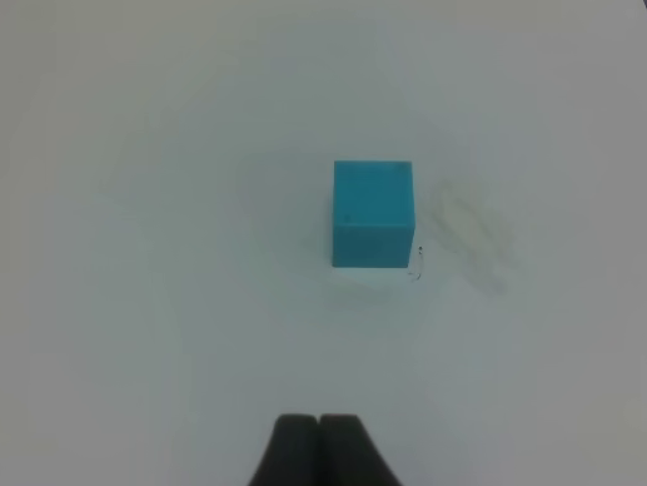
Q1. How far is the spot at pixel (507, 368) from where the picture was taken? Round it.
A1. about 37 centimetres

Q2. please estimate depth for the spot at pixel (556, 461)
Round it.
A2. about 35 centimetres

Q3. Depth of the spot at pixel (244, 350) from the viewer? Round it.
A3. about 38 centimetres

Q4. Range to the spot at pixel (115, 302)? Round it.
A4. about 39 centimetres

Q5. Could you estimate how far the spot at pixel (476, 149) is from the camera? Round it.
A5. about 44 centimetres

